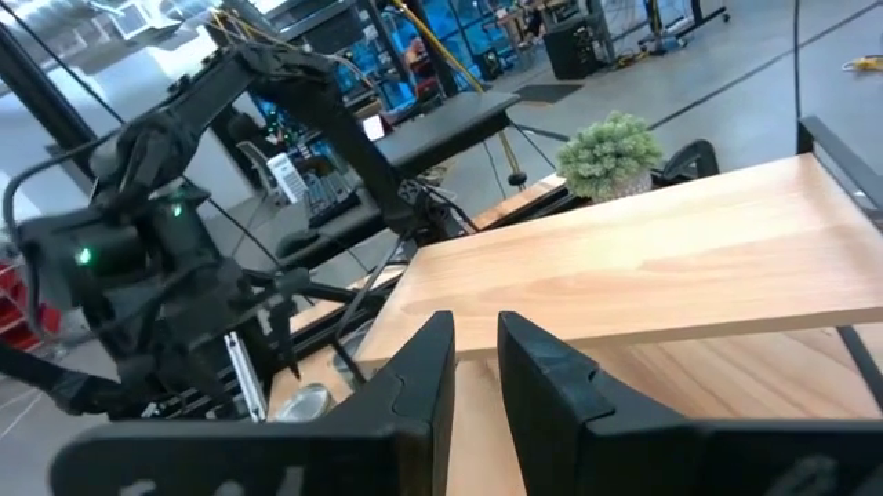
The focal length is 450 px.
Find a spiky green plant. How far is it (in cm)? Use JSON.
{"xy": [614, 150], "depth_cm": 65.1}
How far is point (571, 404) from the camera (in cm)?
6.3
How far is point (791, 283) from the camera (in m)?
0.275
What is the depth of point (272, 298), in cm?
42.3
